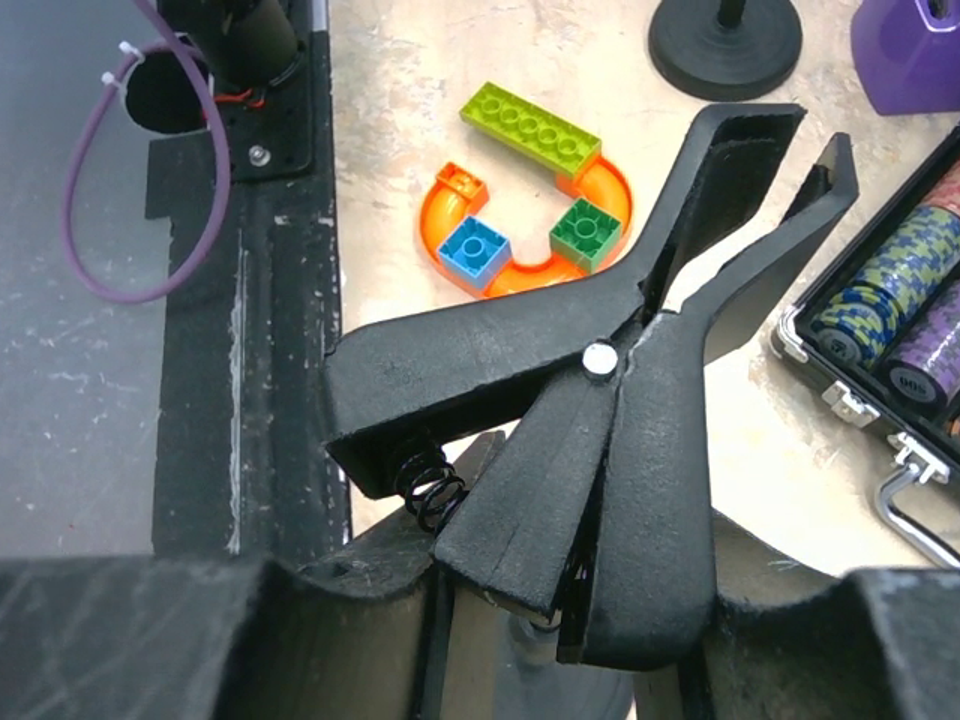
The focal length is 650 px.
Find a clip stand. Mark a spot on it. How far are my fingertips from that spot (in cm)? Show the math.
Where the fingertips would meet: pixel (560, 484), depth ≈ 14.8 cm
Clip stand: pixel (726, 44), depth ≈ 45.6 cm
Forward = object depth − fingertip depth = 45.6 − 14.8 = 30.8 cm
Right of the fingertips ≈ 11.3 cm
Down from the fingertips ≈ -25.5 cm
Straight-line distance = √(forward² + right² + down²) = √(30.8² + 11.3² + (-25.5)²) = 41.6 cm
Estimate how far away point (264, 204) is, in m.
0.44
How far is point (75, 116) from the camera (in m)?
0.47
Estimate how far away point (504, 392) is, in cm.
9.2
